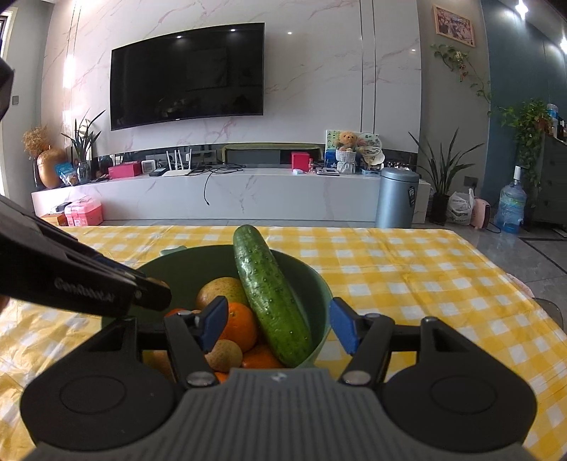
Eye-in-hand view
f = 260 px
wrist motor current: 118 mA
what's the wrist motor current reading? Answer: 118 mA
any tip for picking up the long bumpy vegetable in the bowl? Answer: grip it gently around the middle
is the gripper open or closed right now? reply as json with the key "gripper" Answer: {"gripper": "open"}
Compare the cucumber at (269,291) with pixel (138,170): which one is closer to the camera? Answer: The cucumber at (269,291)
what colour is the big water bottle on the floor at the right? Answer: blue
